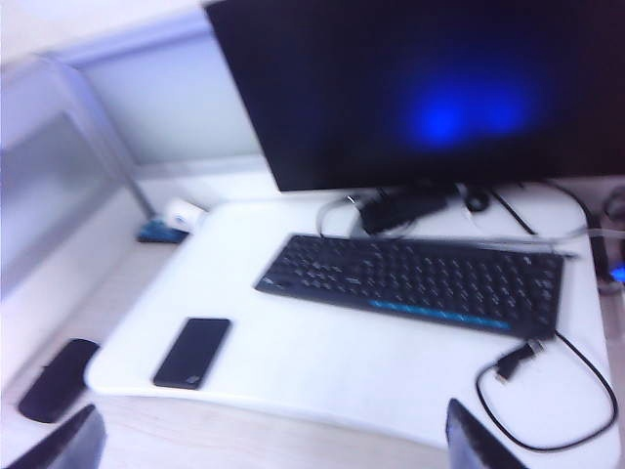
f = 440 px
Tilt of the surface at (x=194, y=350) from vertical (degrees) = 89
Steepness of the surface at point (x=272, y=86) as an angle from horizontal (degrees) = 89
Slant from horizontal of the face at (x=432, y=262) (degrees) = 1
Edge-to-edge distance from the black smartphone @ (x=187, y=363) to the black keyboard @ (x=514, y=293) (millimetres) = 69
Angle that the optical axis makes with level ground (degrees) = 36
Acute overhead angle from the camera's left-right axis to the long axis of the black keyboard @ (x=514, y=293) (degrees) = 27
